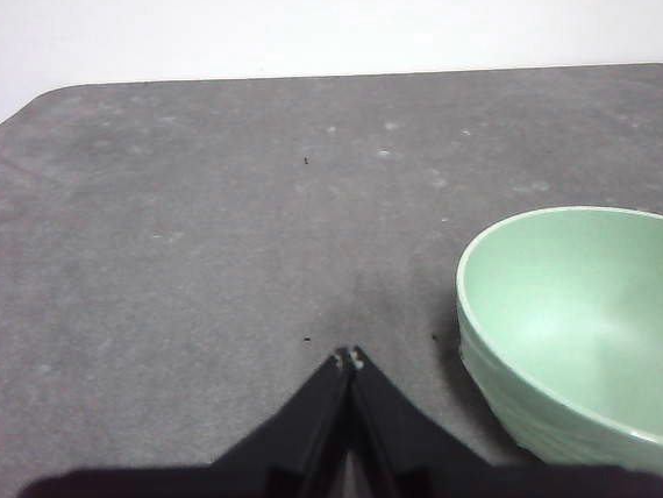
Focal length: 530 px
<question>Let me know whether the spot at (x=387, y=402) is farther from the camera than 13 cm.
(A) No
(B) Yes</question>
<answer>A</answer>
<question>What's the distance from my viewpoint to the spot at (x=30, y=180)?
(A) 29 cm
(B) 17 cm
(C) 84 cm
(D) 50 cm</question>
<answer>D</answer>
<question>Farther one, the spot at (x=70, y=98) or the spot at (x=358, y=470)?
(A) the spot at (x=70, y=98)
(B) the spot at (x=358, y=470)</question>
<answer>A</answer>
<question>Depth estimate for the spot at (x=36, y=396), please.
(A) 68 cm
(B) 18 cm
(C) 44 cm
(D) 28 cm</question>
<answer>D</answer>
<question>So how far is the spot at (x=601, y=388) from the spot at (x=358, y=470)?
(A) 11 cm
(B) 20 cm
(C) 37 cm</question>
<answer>B</answer>
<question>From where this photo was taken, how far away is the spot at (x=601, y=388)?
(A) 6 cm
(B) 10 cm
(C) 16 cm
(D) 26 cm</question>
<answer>D</answer>
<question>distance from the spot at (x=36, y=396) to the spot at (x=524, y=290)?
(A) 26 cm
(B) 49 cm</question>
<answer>A</answer>
